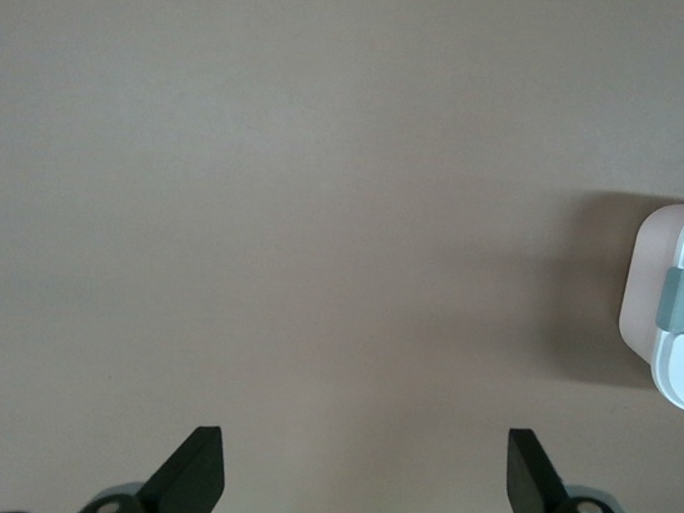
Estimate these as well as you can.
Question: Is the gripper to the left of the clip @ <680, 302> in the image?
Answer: Yes.

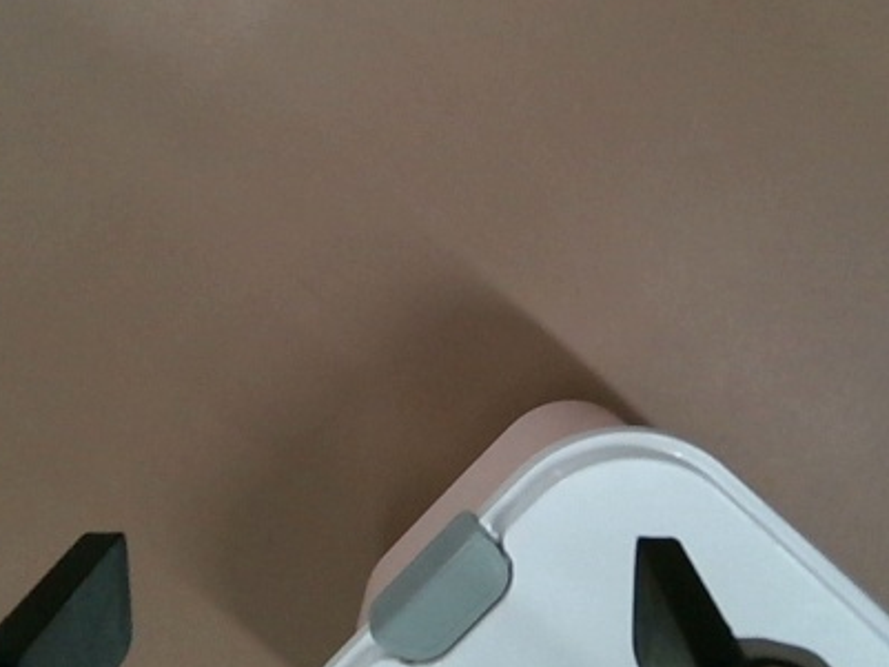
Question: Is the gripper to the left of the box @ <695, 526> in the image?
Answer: Yes.

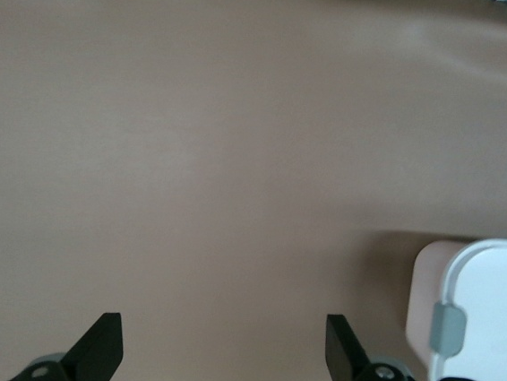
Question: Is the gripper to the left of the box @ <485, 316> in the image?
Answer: Yes.

